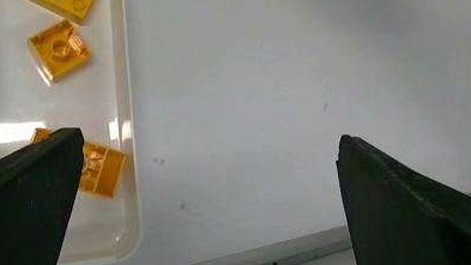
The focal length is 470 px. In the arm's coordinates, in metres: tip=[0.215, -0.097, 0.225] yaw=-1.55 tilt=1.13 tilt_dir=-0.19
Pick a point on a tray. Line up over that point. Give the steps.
Tray: at (120, 37)
Where the gripper would land: (106, 163)
Offset right in the picture ≈ 0.007 m
Offset up in the picture ≈ 0.093 m
Picture right, in the arm's axes = (cos(yaw), sin(yaw)) = (cos(-1.55), sin(-1.55)) = (0.021, -1.000)
Picture up, in the arm's axes = (-sin(yaw), cos(yaw)) = (1.000, 0.021)
Move = offset right · picture right + offset up · picture up = 0.007 · (0.021, -1.000) + 0.093 · (1.000, 0.021) = (0.093, -0.005) m
Goal = tip + move = (0.215, -0.097) + (0.093, -0.005) = (0.308, -0.102) m
Distance to move = √(0.093² + (-0.005)²) = 0.093 m
Lined up before the move (within 0.02 m)? 0.093 ≥ 0.02, so no
